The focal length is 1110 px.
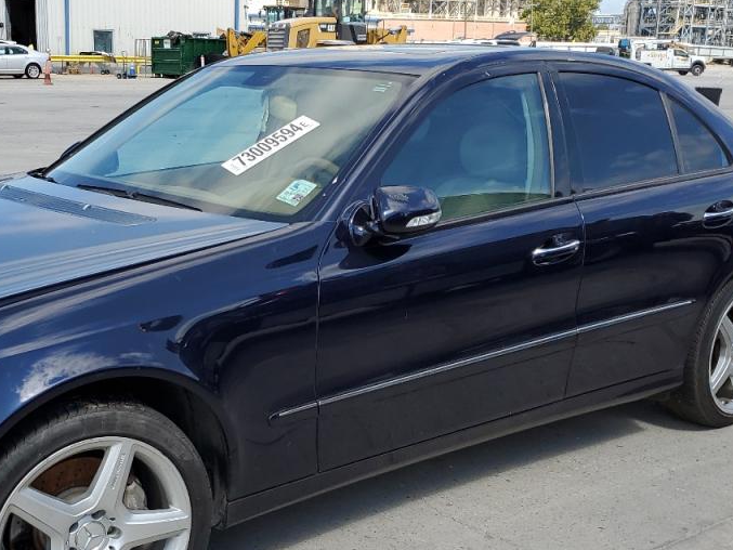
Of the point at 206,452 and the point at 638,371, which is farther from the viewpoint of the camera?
the point at 638,371

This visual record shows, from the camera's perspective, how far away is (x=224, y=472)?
3.23 metres

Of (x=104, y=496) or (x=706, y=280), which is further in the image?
(x=706, y=280)

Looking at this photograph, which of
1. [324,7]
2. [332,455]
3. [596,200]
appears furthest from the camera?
[324,7]

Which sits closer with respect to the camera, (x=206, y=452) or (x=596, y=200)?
(x=206, y=452)

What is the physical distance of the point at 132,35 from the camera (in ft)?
198

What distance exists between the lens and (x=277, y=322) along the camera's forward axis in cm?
323

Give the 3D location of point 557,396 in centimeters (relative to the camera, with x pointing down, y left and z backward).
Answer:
(46, -72, -428)

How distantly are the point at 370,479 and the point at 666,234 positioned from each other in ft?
4.98

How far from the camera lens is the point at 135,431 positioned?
290 cm

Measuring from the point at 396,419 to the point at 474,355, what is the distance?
393mm

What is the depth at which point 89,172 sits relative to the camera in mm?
4202

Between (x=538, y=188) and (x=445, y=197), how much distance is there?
0.48 meters

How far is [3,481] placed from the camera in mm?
2660

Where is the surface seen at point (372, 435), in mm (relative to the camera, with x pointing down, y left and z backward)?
(522, -21, -3598)

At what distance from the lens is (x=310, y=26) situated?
38.7 metres

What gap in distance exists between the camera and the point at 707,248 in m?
4.76

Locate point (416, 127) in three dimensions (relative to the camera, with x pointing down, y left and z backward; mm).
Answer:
(-489, -162, -3775)

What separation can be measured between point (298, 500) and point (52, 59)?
53.8 metres

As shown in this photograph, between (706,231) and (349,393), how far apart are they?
6.54 feet

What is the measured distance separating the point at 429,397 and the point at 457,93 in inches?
42.3

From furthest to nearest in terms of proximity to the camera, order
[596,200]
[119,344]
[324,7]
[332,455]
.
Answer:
[324,7] → [596,200] → [332,455] → [119,344]

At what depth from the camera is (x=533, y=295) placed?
4022mm
